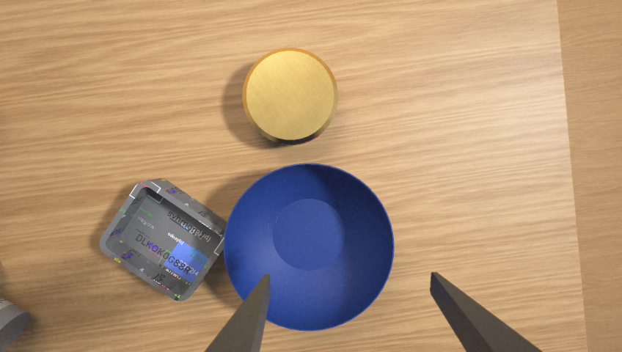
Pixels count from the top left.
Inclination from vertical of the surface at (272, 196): 50 deg
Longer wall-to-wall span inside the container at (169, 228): 8.6 cm
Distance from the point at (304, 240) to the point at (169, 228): 13.2 cm
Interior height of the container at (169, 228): 2.6 cm
